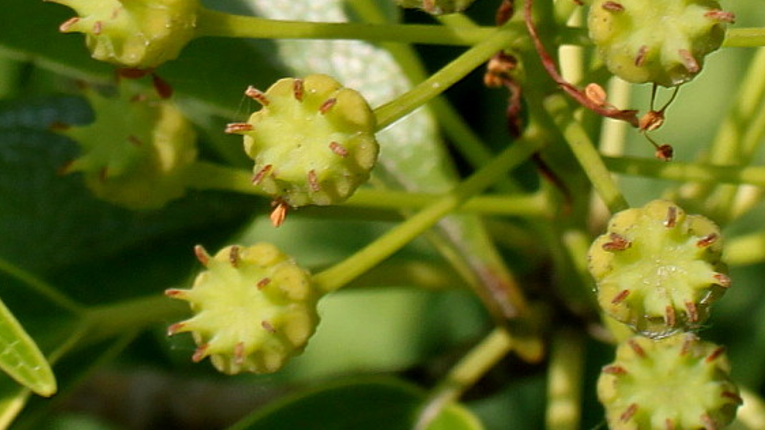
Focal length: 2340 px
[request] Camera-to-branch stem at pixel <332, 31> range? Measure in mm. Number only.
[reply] 139
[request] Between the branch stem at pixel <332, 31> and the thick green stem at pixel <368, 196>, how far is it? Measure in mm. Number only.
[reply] 14
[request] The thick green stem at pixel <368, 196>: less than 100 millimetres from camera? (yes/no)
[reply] No.
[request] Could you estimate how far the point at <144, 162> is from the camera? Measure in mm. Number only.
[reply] 151
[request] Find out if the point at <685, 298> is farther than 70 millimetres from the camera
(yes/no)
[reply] Yes.
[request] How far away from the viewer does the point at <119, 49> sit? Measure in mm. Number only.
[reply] 140
